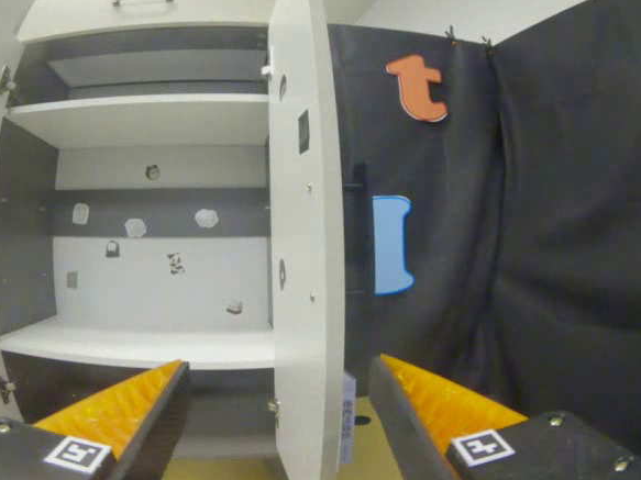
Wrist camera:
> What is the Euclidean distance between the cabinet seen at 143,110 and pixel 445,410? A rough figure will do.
approximately 24 inches
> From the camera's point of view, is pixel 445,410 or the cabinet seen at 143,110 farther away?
the cabinet seen at 143,110
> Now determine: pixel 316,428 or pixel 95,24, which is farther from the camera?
pixel 95,24
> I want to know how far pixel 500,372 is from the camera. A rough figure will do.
approximately 40 inches
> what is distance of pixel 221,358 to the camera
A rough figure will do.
approximately 19 inches
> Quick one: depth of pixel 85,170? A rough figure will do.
approximately 26 inches
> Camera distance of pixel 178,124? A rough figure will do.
approximately 23 inches
